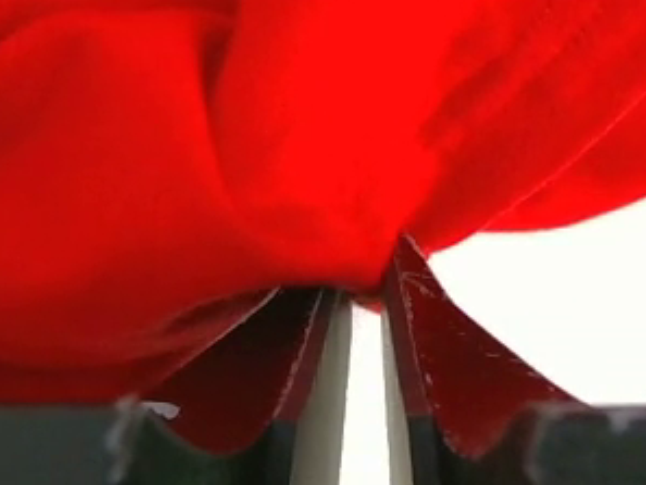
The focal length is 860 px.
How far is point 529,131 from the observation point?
133 millimetres

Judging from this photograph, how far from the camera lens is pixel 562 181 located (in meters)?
0.164

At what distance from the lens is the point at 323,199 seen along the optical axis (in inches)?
4.63

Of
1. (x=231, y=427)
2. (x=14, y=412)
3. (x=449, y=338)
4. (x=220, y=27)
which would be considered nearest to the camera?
(x=14, y=412)

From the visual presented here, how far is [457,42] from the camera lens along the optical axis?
127mm

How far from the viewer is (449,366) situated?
0.089m

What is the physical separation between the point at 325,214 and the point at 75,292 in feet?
0.111

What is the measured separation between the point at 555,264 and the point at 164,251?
3.52 inches

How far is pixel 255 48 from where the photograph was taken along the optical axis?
0.372ft

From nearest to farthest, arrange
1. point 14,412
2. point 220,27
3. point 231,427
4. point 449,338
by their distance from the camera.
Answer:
point 14,412 < point 231,427 < point 449,338 < point 220,27

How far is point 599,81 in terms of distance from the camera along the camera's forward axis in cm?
13.5

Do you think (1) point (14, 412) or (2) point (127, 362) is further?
(2) point (127, 362)

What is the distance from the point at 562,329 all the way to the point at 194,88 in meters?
0.096

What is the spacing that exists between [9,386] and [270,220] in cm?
4.2

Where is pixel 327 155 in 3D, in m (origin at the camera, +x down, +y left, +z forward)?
(-0.012, -0.001, 0.117)

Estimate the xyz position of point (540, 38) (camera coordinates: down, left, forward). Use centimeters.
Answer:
(-3.3, -3.5, 13.3)

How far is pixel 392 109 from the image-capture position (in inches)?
4.84

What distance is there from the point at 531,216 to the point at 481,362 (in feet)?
0.254

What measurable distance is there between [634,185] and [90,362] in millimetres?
110

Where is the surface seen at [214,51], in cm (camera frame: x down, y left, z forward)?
(-2.7, 1.5, 11.7)

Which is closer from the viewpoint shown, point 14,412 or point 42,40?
point 14,412

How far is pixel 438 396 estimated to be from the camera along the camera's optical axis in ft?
0.266

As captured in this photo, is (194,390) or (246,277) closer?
(194,390)
